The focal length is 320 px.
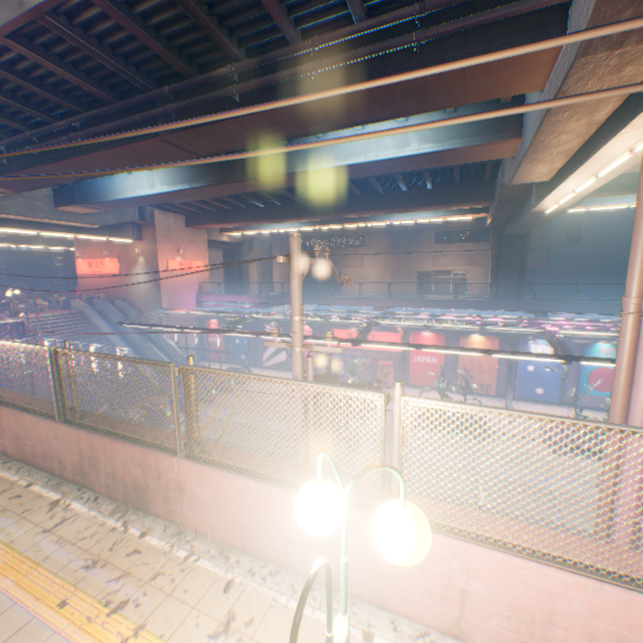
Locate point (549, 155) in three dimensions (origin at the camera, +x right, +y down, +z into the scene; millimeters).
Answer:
(7438, -5435, 10508)

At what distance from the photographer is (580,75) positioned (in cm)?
621

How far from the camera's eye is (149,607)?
323 cm

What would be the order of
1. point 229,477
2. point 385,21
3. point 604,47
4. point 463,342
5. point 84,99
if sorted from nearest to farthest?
1. point 229,477
2. point 604,47
3. point 385,21
4. point 84,99
5. point 463,342

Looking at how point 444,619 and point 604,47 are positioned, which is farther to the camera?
point 604,47

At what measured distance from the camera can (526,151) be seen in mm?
10133

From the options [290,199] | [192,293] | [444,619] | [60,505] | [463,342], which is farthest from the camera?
[192,293]

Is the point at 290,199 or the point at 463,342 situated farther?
the point at 290,199

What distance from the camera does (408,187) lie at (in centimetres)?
2338

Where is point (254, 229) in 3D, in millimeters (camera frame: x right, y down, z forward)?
(-7345, -10106, 35344)

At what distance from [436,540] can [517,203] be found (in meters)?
21.6

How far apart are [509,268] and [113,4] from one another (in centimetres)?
3190

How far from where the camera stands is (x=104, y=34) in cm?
855

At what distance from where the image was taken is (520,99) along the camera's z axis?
11102 millimetres

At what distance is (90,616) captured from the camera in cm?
315

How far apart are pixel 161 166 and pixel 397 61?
7363mm

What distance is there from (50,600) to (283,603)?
94.6 inches

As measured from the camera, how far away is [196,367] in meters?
3.62

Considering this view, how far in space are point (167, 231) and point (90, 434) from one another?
29502mm

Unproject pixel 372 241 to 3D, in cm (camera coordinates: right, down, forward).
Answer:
(731, -1151, 4631)

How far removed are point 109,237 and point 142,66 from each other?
70.0 feet

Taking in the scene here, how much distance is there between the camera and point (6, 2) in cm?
768

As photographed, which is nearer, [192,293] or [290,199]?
[290,199]
